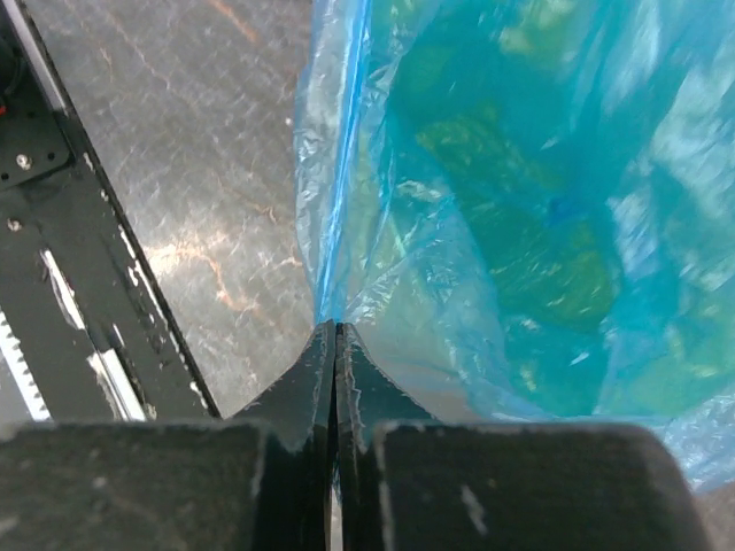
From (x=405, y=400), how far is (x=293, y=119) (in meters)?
0.386

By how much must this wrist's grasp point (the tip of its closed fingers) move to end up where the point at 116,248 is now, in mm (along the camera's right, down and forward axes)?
(-200, -40, 253)

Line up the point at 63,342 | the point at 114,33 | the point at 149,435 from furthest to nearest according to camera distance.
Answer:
the point at 114,33
the point at 63,342
the point at 149,435

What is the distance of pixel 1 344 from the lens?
384 mm

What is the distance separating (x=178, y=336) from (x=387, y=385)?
0.354 metres

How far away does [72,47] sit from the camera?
41.6cm

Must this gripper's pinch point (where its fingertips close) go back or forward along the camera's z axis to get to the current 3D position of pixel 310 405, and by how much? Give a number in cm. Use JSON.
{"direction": "back", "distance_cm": 6.5}

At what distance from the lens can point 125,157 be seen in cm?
41.3

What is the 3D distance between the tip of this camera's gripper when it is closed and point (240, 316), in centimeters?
28.2

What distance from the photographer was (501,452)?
0.033 meters

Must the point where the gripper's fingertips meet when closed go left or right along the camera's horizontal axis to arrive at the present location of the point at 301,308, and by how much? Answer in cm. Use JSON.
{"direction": "left", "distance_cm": 4.7}

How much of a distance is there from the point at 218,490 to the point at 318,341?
0.093 metres

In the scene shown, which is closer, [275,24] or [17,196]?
[17,196]

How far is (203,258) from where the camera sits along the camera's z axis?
41.3 cm

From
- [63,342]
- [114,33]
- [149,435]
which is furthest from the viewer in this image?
[114,33]

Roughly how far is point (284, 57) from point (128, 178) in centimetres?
17.3

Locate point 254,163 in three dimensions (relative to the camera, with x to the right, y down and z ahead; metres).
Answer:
(-0.099, -0.097, 0.426)

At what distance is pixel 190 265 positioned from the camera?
412 mm

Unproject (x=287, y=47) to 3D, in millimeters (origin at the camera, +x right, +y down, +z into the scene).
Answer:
(-72, -203, 438)

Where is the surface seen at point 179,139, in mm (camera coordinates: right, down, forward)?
(-163, -118, 420)

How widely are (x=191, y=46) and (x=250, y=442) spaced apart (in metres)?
0.473

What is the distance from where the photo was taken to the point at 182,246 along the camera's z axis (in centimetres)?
41.2

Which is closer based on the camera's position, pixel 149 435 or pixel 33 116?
pixel 149 435

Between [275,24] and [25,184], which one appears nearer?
[25,184]

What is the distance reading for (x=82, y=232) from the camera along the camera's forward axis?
0.400 m

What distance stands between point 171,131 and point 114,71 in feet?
0.240

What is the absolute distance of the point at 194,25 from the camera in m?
0.431
